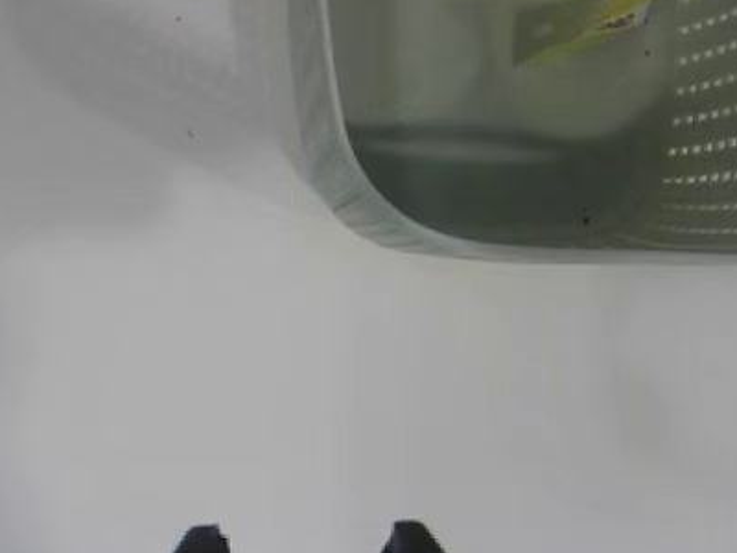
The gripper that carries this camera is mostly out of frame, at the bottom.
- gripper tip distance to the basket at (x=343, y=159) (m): 0.117
